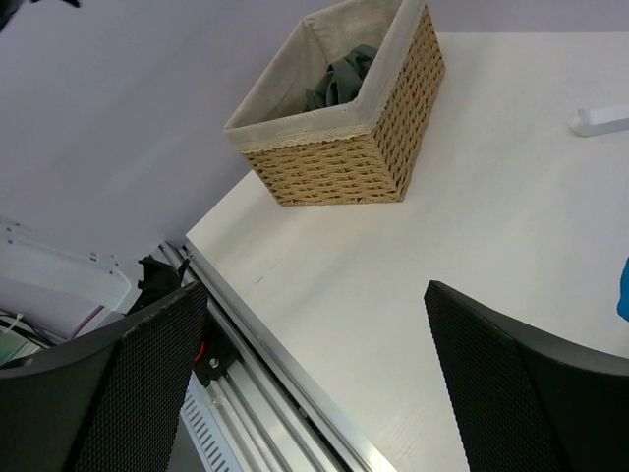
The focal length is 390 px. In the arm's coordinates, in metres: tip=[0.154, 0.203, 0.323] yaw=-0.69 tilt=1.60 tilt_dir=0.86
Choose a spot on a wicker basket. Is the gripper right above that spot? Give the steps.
Wicker basket: pixel (339, 162)
Where the gripper would land: (473, 461)
Offset right in the picture ≈ -0.072 m
Offset up in the picture ≈ 0.384 m
Picture right, in the arm's axes = (cos(yaw), sin(yaw)) = (cos(-0.69), sin(-0.69)) = (0.771, -0.637)
Picture up, in the arm's axes = (-sin(yaw), cos(yaw)) = (0.637, 0.771)
Move = offset right * picture right + offset up * picture up = -0.072 * (0.771, -0.637) + 0.384 * (0.637, 0.771) = (0.189, 0.342) m
Goal = tip + move = (0.154, 0.203) + (0.189, 0.342) = (0.343, 0.545) m
Distance to move = sqrt(0.189^2 + 0.342^2) = 0.391 m
Lined up (within 0.02 m)? 0.391 >= 0.02, so no
